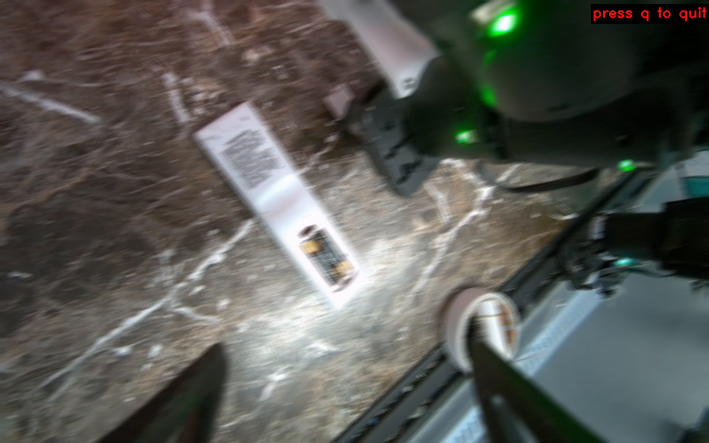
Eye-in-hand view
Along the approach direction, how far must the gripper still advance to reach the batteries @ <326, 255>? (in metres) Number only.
0.12

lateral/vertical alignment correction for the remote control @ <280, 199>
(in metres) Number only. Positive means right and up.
(-0.05, +0.00)

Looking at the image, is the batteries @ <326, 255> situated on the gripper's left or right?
left

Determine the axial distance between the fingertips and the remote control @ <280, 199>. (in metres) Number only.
0.13

